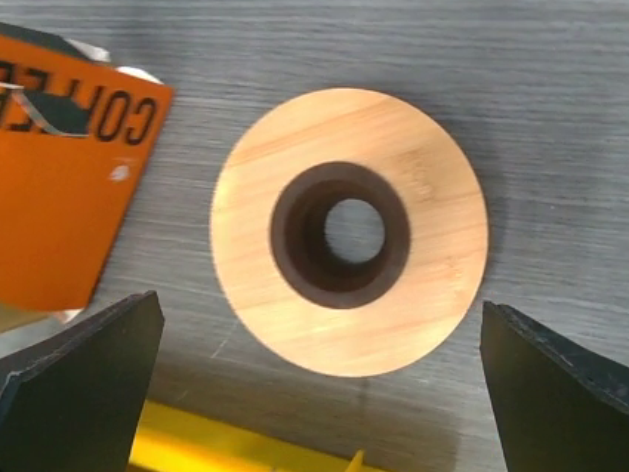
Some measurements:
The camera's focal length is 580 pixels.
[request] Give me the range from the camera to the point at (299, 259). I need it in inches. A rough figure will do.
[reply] 10 in
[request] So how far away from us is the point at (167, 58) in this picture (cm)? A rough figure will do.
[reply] 29 cm
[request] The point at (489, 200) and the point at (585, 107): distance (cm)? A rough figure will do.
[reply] 5 cm
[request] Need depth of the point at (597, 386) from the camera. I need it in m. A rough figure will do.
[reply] 0.09 m
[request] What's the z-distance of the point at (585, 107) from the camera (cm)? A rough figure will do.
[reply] 23 cm
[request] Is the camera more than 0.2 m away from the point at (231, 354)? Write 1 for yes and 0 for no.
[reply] 1
